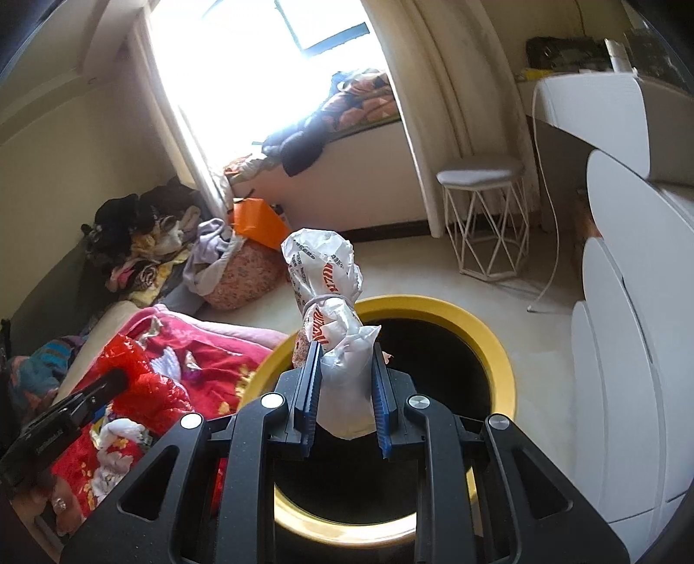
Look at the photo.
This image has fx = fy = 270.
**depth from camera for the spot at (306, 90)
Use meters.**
Estimated at 1.719 m.

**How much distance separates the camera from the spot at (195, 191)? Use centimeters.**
Its depth is about 168.2 cm.

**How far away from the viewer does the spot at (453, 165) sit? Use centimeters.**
I'd say 90.1 cm.

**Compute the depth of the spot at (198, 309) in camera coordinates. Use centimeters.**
About 166.0 cm from the camera.

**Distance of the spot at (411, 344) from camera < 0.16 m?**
no

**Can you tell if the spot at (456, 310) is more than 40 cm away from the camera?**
no

